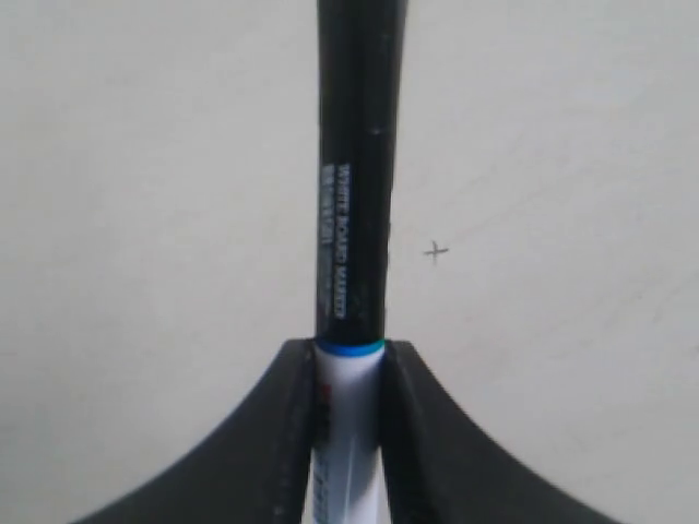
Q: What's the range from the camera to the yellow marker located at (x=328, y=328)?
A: No yellow marker in view
